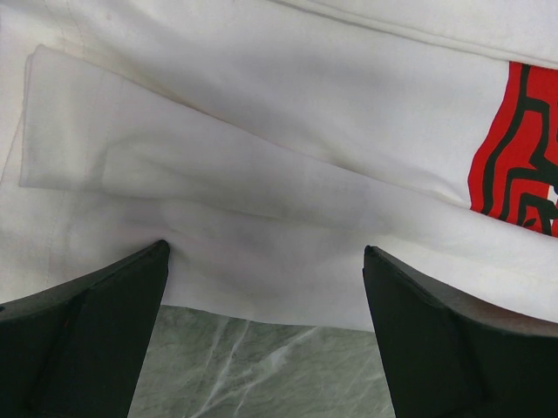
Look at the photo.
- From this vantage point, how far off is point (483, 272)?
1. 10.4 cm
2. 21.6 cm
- 2. 21.6 cm
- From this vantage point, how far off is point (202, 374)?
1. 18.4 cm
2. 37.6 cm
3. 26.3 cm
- 1. 18.4 cm
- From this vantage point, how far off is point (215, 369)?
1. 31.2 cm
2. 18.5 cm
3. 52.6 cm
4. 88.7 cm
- 2. 18.5 cm
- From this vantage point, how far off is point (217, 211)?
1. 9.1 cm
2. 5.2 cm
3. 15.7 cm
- 3. 15.7 cm
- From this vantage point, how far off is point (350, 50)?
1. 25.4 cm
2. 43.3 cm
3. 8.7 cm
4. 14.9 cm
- 4. 14.9 cm
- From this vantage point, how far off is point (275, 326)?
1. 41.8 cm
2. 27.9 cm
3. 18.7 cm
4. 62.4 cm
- 3. 18.7 cm
